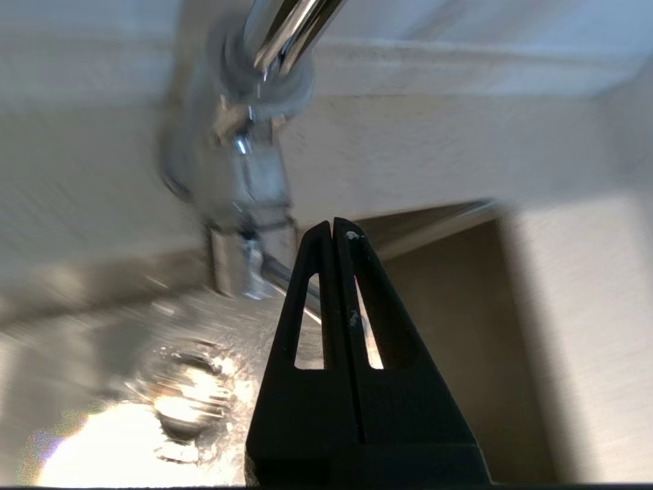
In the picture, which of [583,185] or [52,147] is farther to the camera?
[583,185]

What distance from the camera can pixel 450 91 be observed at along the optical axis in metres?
0.410

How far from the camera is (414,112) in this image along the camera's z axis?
0.390 m

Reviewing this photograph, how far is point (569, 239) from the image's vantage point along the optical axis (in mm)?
433

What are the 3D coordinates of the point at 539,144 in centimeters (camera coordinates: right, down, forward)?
(20.7, -9.8, 44.4)

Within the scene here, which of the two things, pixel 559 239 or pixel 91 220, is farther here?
pixel 559 239

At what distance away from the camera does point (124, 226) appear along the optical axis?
25.6 centimetres

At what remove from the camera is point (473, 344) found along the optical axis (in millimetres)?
409

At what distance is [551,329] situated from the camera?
1.294 ft

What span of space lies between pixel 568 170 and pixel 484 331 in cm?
18.9

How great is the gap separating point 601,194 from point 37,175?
488mm

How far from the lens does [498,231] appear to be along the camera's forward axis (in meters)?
0.388

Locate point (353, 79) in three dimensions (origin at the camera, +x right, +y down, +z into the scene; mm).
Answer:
(21, -131, 353)

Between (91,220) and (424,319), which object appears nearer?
(91,220)

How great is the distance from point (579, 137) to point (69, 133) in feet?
1.512

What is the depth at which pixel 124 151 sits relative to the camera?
26.4 centimetres

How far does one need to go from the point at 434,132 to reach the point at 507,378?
0.724 ft

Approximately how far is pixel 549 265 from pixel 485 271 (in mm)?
70

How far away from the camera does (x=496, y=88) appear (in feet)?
1.410

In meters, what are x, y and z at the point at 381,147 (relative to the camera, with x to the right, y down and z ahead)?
(0.044, -0.079, 0.364)

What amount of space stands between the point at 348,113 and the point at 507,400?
0.279 m
